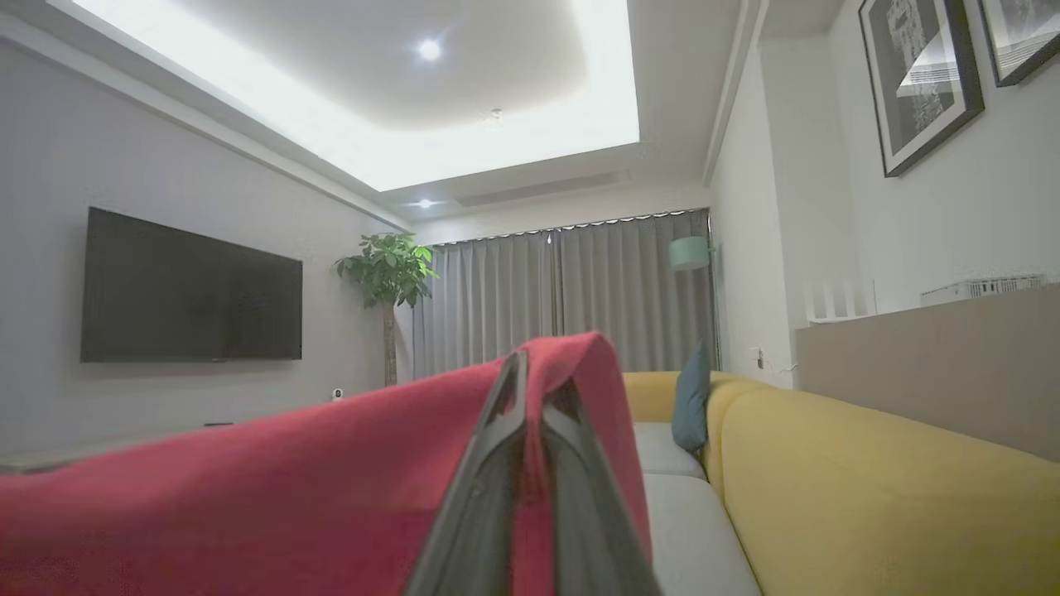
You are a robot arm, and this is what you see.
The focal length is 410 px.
Query: Determine if the teal pillow @ (x=693, y=379) sits right or left of the potted plant in the picture.
[A] left
[B] right
Result: B
Query: If the robot picked up the television, would it need to carry it left or right to reach the teal pillow @ (x=693, y=379)?
[A] left
[B] right
Result: B
Query: If the fingers spread to 40 inches, is the television too wide for them?
[A] No
[B] Yes
Result: A
